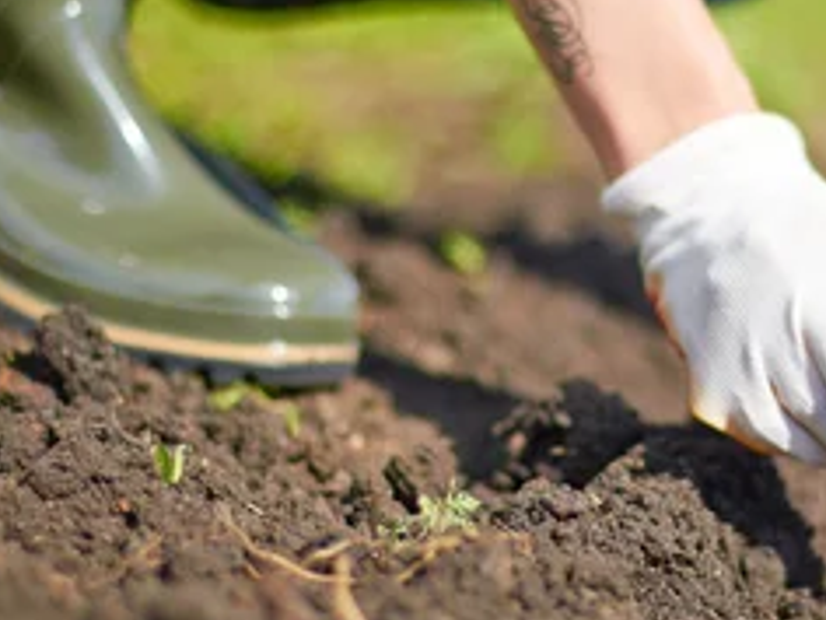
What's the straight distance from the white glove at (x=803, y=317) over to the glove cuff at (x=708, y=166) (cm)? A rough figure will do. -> 6 cm
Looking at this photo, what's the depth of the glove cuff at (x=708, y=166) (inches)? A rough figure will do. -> 35 in
